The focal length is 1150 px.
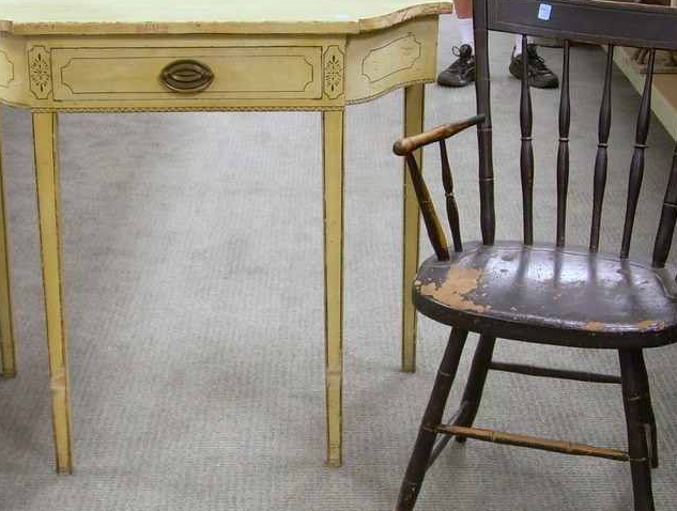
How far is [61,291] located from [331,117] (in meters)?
0.57

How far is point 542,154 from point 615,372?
5.02 ft

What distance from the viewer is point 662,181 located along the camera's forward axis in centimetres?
368

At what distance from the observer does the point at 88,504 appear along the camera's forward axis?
6.70ft

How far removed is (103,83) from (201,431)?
2.47ft

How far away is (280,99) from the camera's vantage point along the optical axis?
1890 millimetres

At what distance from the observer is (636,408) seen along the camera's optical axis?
1.81 metres

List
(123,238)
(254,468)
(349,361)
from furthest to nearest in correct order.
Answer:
1. (123,238)
2. (349,361)
3. (254,468)

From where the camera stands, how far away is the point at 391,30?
6.43ft

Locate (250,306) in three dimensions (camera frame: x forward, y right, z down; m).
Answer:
(2.78, -0.21, 0.12)

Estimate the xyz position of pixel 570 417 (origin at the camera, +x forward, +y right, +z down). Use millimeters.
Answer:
(2317, 467, 326)

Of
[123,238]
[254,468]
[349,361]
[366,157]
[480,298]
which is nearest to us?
[480,298]

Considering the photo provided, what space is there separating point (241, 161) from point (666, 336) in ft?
7.58

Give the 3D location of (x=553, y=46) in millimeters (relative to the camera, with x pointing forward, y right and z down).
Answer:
(5134, 955, -928)

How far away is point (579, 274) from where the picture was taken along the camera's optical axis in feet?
6.21

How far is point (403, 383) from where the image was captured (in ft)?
8.03

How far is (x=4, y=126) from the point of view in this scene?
418 centimetres

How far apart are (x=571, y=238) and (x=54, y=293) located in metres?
1.63

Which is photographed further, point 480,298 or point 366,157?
point 366,157

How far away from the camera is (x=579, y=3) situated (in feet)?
6.48

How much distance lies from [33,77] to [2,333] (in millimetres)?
758

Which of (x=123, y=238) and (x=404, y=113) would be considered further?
(x=123, y=238)

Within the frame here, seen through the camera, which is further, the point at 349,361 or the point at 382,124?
the point at 382,124
